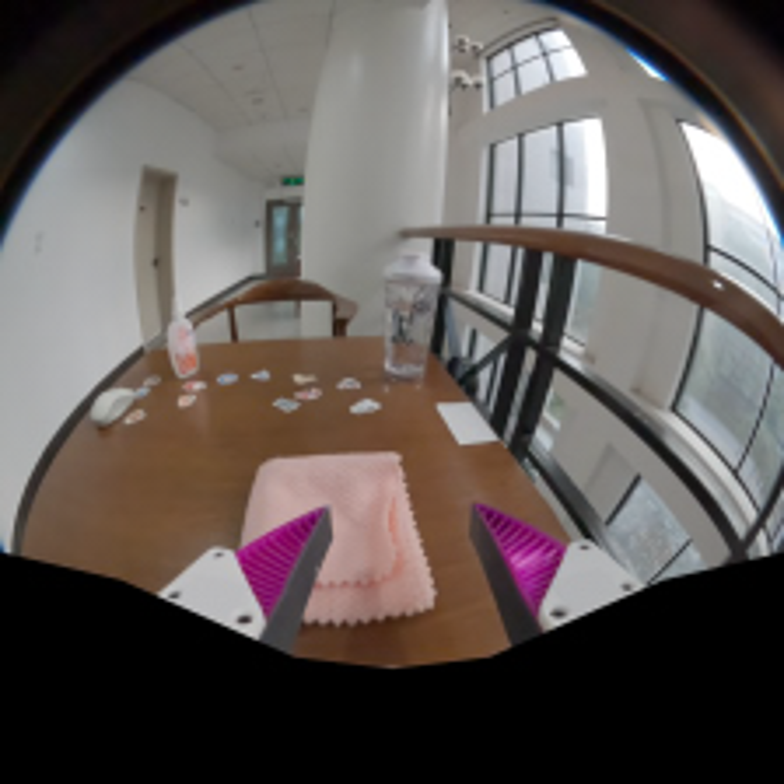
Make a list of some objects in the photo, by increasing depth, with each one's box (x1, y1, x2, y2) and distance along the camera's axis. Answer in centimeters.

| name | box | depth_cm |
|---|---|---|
| pink cloth | [242, 452, 434, 623] | 20.1 |
| white paper | [438, 402, 497, 444] | 42.3 |
| clear plastic bottle | [385, 252, 441, 378] | 42.8 |
| clear plastic bottle | [168, 298, 200, 378] | 46.0 |
| wooden chair | [192, 280, 357, 343] | 111.8 |

